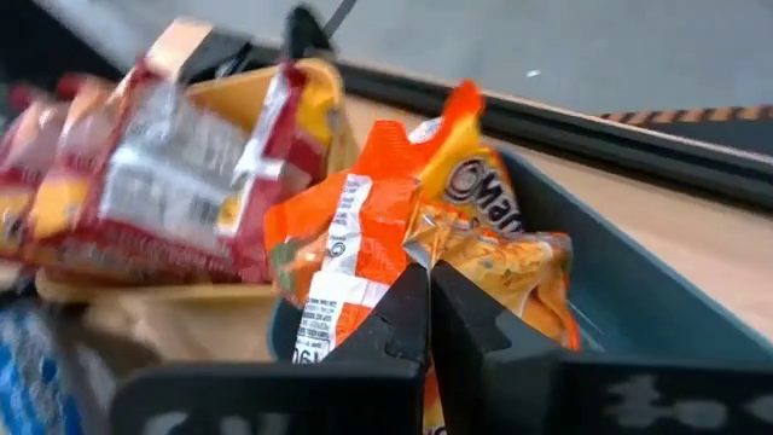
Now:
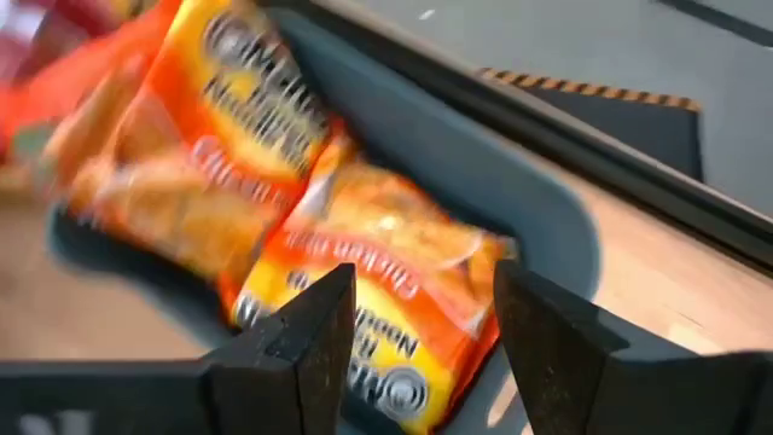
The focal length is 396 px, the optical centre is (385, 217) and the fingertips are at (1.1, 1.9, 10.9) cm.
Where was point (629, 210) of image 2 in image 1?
out of view
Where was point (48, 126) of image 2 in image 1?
[291, 242]
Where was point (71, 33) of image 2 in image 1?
[300, 176]
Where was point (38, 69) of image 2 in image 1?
[284, 200]
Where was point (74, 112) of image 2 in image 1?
[318, 232]
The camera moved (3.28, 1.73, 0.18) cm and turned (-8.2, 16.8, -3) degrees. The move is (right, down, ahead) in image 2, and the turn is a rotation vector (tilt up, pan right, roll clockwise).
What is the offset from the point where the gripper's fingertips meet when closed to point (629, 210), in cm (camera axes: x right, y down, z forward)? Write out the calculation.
In image 1: out of view, so can't triangulate
Depth ≈ 24.3 cm
Right of the camera ≈ 15.2 cm
Down from the camera ≈ -0.4 cm
From the fingertips = (right, down, depth) - fingertips = (15.2, -0.4, 24.3) - (1.1, 1.9, 10.9) = (14.1, -2.3, 13.4) cm
Between the fingers? no
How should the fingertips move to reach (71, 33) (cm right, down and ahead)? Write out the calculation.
In image 1: (300, 176)
Lens distortion: small
With the camera's turn undone = (300, 176) rotated by (8.2, -16.8, 3) degrees = (166, 100)
Parallax in x = 166 - 71 = 95 px
Pixels from centre = 166 - 385 = -219 px
Depth = (focal length · move right - pixels from centre · move ahead) / parallax = (396 · 3.28 - (-219) · 0.18) / 95 = (1298.88 - (-39.42)) / 95 = 1338.3 / 95 = 14.1 cm
Right of the camera ≈ -11.3 cm
Down from the camera ≈ -6.7 cm
From the fingertips = (right, down, depth) - fingertips = (-11.3, -6.7, 14.1) - (1.1, 1.9, 10.9) = (-12.4, -8.6, 3.2) cm
Between the fingers? no
